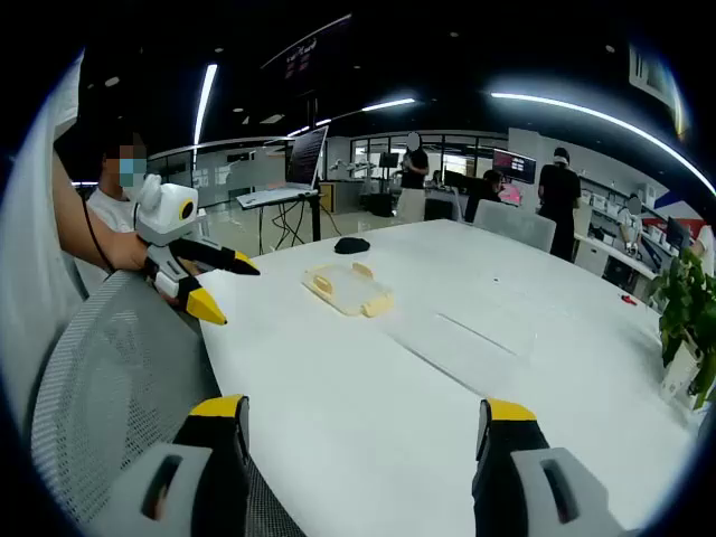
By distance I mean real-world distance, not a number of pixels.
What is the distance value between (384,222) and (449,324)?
4.187 m

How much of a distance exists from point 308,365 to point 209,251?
0.663ft

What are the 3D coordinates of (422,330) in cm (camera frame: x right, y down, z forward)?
(9.7, 7.0, 34.9)

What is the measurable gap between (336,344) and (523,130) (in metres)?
5.387

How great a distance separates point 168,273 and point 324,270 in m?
0.378

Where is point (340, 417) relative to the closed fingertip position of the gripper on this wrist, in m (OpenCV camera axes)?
(-0.030, 0.081, 0.086)

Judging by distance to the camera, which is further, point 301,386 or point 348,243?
point 348,243

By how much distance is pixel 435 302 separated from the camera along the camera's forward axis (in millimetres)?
424

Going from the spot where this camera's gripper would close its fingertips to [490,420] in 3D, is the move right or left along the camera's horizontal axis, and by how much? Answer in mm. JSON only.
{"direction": "right", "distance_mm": 43}

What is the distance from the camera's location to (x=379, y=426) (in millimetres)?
205

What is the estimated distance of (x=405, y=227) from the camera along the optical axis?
3.104 ft

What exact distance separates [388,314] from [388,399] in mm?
170

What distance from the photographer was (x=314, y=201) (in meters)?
0.959

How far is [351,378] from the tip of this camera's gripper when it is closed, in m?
0.148

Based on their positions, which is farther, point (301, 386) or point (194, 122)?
point (194, 122)

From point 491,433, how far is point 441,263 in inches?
22.51

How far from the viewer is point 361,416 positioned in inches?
8.51

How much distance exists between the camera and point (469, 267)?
582 mm

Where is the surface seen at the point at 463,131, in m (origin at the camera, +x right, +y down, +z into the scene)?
(2.486, -3.666, 4.316)

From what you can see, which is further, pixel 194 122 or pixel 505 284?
pixel 194 122

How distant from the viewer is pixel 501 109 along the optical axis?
294.6cm

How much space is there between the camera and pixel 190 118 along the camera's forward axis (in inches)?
112.77

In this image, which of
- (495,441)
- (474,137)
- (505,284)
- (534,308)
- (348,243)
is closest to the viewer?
(495,441)

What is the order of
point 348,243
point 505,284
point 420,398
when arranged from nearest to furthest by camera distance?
point 420,398, point 505,284, point 348,243

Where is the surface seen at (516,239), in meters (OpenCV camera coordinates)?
(0.771, -0.223, 0.955)

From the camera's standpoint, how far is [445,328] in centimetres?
35.3

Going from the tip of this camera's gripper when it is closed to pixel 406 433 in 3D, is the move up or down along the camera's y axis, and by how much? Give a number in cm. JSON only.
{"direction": "down", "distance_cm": 9.1}
